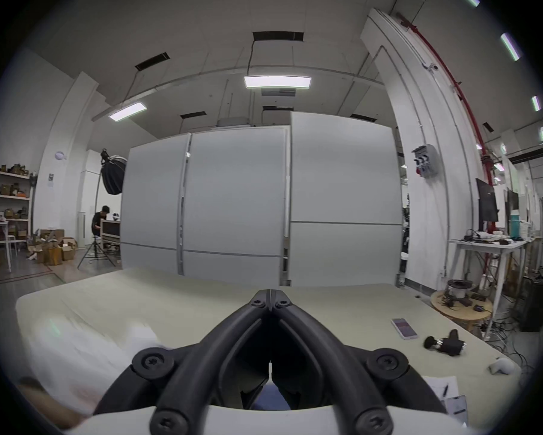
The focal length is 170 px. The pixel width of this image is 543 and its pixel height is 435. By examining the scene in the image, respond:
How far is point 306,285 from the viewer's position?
142.8 centimetres

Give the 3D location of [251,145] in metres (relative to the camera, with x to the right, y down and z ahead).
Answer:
(-0.185, -0.686, 1.537)

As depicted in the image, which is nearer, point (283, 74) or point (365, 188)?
point (365, 188)

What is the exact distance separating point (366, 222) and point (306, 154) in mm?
838

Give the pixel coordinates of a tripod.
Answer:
[95, 256]

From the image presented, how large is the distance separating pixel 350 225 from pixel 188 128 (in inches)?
345.71

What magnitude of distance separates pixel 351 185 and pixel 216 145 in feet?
4.47

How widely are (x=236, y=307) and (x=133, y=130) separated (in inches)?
374.19

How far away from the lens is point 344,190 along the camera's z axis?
1.47 metres

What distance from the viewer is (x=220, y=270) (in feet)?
4.87

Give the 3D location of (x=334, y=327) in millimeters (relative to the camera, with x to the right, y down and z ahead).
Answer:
(250, 432, 556)

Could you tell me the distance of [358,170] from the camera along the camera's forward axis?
1.47 m

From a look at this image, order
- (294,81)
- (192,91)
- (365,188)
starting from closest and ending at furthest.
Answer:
(365,188)
(294,81)
(192,91)

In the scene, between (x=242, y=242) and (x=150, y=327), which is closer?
(x=150, y=327)

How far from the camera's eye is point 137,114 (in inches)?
203.67

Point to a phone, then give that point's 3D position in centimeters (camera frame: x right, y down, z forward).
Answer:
[404, 327], at (53.5, 43.5, 44.8)

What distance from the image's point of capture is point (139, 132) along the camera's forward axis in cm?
622.4

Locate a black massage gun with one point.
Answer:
(444,343)

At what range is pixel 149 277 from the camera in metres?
0.93

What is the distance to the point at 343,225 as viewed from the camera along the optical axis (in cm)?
145.0
